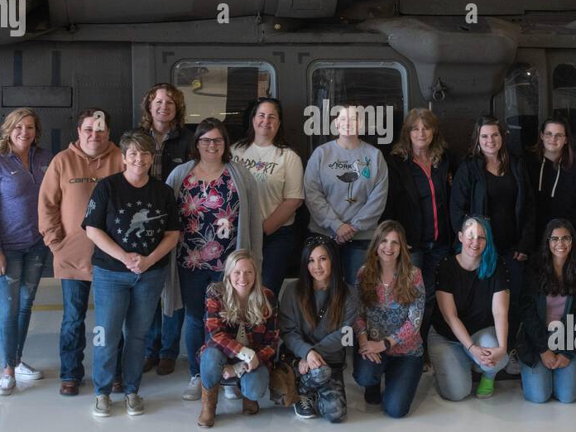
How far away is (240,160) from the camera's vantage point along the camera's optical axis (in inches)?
276

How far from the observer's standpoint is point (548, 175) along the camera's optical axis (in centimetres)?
742

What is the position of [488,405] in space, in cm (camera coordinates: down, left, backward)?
(126, -134, -678)

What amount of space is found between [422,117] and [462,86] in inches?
29.2

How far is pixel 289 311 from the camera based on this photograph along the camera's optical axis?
648cm

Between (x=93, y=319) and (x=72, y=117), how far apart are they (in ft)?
6.49

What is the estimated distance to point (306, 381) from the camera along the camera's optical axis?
645cm

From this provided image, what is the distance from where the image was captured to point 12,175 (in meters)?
6.68

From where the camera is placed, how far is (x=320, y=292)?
21.0 ft

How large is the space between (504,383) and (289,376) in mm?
1664

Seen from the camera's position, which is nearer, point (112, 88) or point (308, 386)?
point (308, 386)

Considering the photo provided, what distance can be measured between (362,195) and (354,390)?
1.34m

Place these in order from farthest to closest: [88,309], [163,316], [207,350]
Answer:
1. [88,309]
2. [163,316]
3. [207,350]

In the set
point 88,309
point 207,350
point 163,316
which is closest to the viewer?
point 207,350

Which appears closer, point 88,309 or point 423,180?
point 423,180

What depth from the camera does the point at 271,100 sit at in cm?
701

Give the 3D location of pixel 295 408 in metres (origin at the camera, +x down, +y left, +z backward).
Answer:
(1.22, -0.05, -6.53)

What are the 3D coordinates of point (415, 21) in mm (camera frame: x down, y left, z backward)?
(-1523, -992, -7821)

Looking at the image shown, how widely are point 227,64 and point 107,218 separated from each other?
75.9 inches

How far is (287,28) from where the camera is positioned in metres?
7.72

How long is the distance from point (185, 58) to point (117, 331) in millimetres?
2237

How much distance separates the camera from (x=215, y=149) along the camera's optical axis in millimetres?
6431
